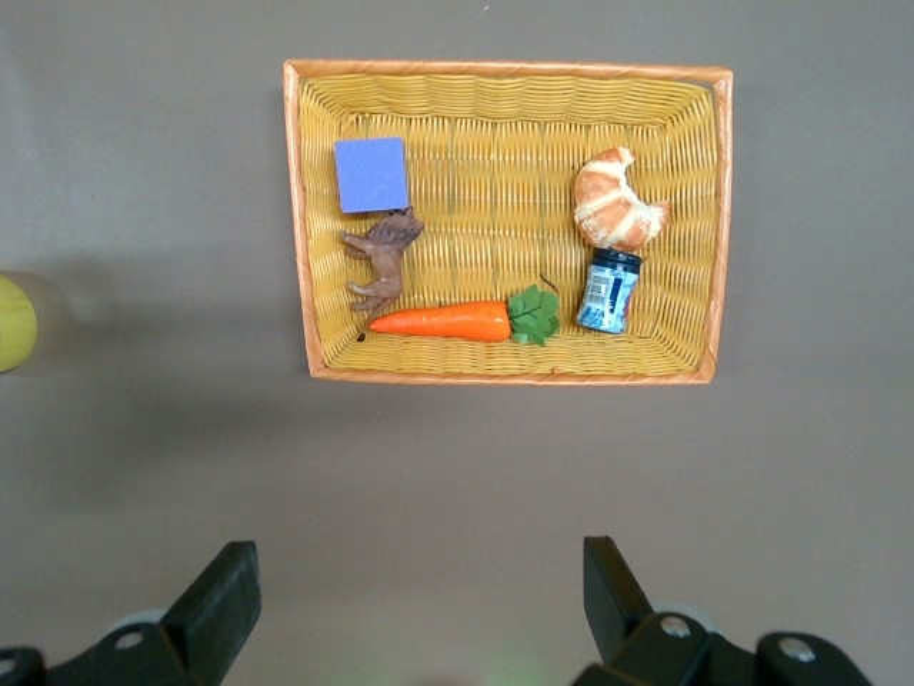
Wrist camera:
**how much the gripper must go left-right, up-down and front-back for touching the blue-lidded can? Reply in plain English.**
16.2 centimetres to the right, 8.8 centimetres up and 37.5 centimetres forward, gripper frame.

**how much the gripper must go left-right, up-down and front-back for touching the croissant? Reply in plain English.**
15.9 centimetres to the right, 13.4 centimetres up and 36.9 centimetres forward, gripper frame.

